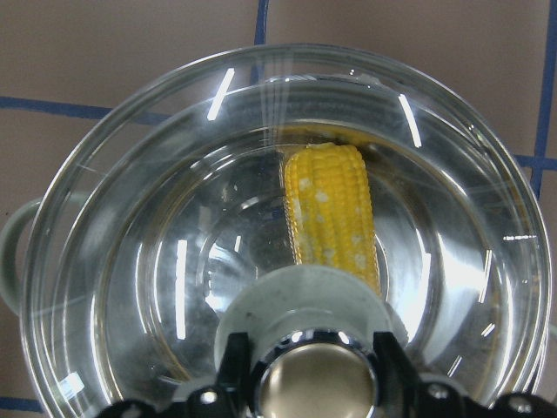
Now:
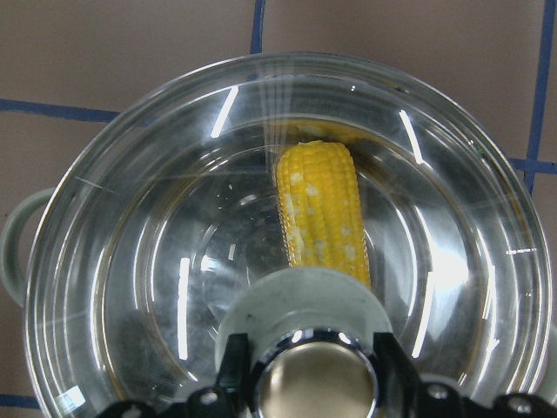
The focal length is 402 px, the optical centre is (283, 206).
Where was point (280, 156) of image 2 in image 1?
[288, 158]
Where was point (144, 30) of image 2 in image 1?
[144, 28]
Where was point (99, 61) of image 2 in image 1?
[98, 60]
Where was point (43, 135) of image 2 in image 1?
[42, 137]
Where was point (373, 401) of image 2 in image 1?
moved
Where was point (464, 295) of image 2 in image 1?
[475, 300]
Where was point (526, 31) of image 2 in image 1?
[535, 26]
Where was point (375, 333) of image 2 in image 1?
on the gripper
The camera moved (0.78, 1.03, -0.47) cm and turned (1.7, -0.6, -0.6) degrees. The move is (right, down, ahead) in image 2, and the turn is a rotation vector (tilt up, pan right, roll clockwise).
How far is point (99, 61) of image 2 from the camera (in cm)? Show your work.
Match in image 1: (98, 60)
Lens distortion: small
With the camera's turn undone = (98, 60) rotated by (-1.7, 0.6, 0.6) degrees = (106, 72)
Parallax in y = 72 - 61 = 11 px
Pixels from centre = 72 - 206 = -134 px
Depth = (focal length * move down - pixels from centre * move ahead) / parallax = (402 * 1.03 - (-134) * (-0.47)) / 11 = (414.06 - 62.98) / 11 = 351.08 / 11 = 31.9 cm
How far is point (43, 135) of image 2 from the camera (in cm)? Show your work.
Match in image 1: (42, 137)
Lens distortion: small
With the camera's turn undone = (42, 137) rotated by (-1.7, 0.6, 0.6) degrees = (49, 147)
Parallax in y = 147 - 135 = 12 px
Pixels from centre = 147 - 206 = -59 px
Depth = (focal length * move down - pixels from centre * move ahead) / parallax = (402 * 1.03 - (-59) * (-0.47)) / 12 = (414.06 - 27.73) / 12 = 386.33 / 12 = 32.2 cm
